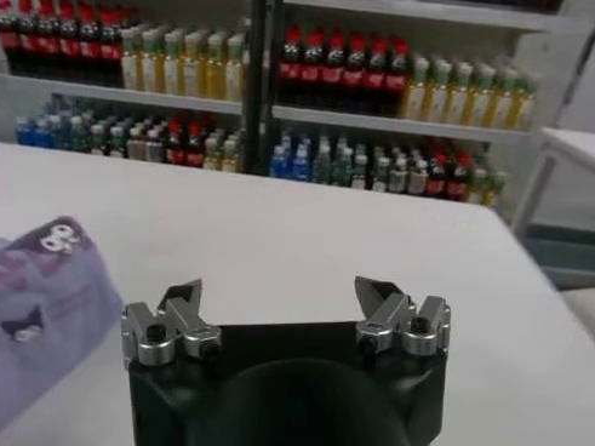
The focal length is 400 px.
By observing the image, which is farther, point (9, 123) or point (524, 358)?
point (9, 123)

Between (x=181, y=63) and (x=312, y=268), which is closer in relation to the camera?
(x=312, y=268)

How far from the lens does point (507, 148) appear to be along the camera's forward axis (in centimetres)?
161.1

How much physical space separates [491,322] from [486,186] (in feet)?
3.924

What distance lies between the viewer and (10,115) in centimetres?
148.9

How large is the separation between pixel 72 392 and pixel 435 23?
169.5cm

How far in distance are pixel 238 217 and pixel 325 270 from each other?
15.6 cm

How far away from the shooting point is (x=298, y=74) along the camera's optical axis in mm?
1364

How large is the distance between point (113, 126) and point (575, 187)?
90.07 inches

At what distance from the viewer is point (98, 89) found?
1.374 m

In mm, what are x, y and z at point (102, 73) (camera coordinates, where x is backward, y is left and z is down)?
(-1411, 694, -531)

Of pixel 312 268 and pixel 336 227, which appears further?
pixel 336 227

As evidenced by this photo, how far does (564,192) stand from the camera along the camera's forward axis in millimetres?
2177

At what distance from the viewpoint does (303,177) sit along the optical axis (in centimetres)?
149.8

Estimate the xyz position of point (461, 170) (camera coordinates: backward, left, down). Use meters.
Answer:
(-1.462, -0.590, -0.190)

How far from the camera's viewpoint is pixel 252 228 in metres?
0.530

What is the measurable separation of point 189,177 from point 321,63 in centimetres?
88.4

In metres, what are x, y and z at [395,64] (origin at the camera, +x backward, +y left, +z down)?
(-1.342, -0.325, -0.524)

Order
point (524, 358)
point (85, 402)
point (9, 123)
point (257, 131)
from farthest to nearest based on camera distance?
point (9, 123)
point (257, 131)
point (524, 358)
point (85, 402)

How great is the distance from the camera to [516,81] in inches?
52.55

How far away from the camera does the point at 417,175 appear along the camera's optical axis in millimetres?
1460

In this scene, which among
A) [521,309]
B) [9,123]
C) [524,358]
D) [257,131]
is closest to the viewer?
[524,358]

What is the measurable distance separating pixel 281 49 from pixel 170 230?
1043mm
